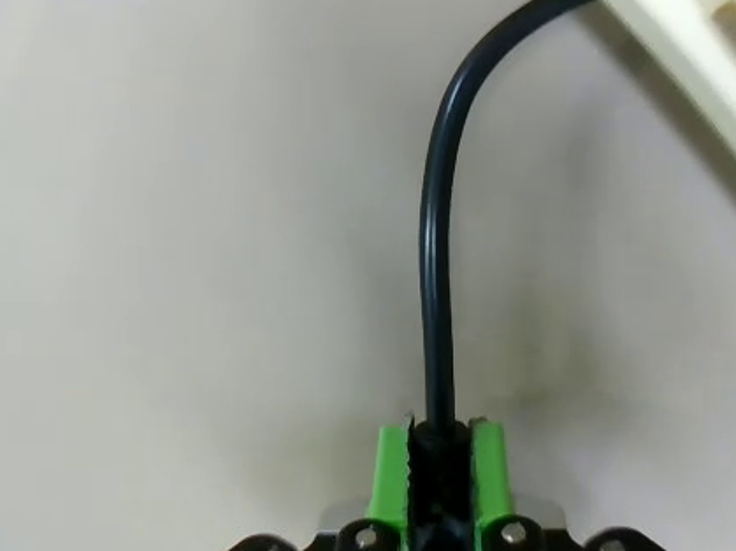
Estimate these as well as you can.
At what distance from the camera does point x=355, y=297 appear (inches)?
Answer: Approximately 6.7 in.
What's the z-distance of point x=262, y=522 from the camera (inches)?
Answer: Approximately 7.4 in.
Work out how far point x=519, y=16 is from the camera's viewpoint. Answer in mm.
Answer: Approximately 145 mm.
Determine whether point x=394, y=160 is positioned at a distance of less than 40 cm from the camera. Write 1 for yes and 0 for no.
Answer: 1
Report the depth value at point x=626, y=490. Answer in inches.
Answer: Approximately 6.6 in.
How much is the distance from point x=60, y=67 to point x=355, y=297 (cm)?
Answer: Approximately 11.6 cm.
